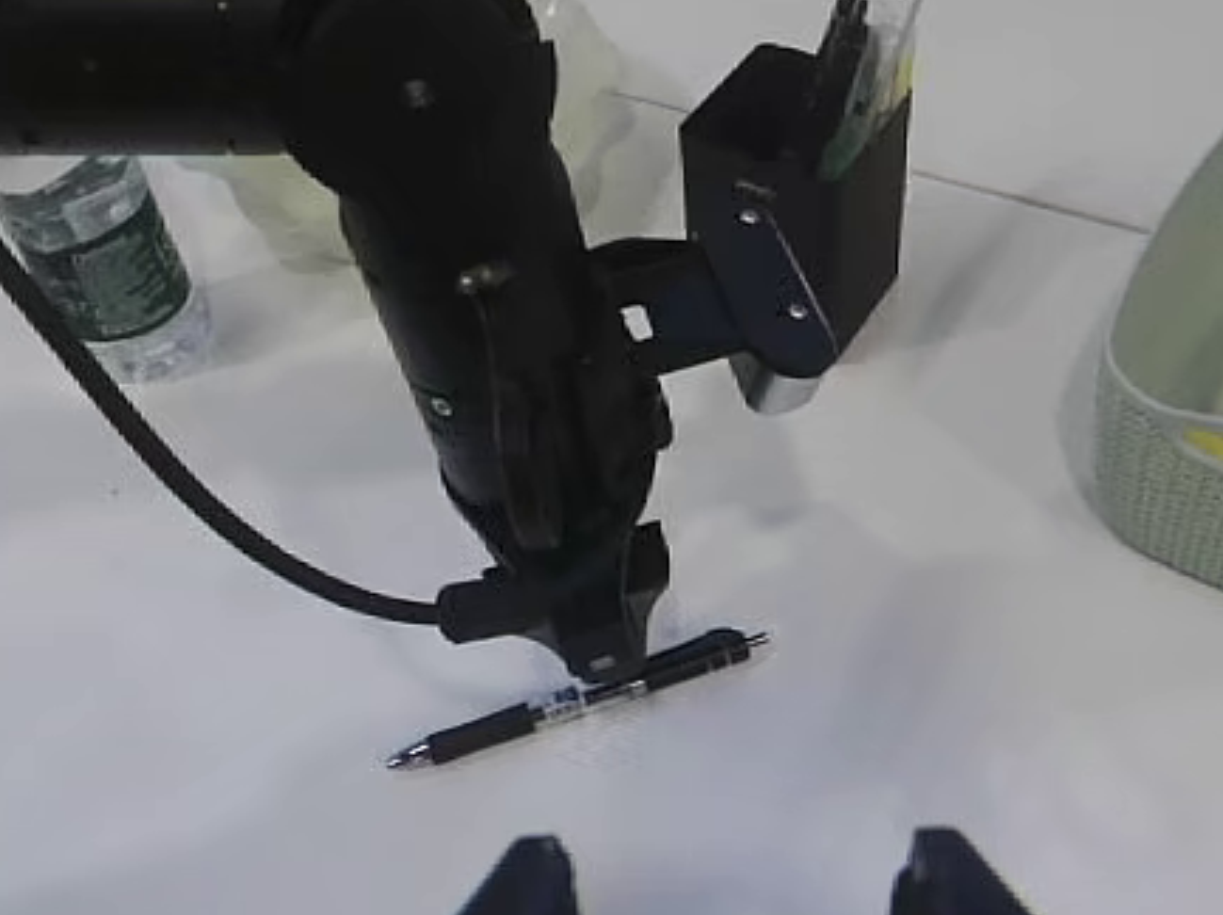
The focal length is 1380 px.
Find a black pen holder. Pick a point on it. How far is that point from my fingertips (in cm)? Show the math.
Where the fingertips would meet: pixel (723, 871), depth ≈ 12.1 cm
Black pen holder: pixel (840, 224), depth ≈ 56.4 cm
Forward = object depth − fingertip depth = 56.4 − 12.1 = 44.3 cm
Right of the fingertips ≈ 4.3 cm
Down from the fingertips ≈ -17.0 cm
Total distance = √(forward² + right² + down²) = √(44.3² + 4.3² + (-17.0)²) = 47.6 cm
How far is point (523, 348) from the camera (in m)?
0.352
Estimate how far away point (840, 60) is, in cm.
49.5
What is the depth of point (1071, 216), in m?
0.679
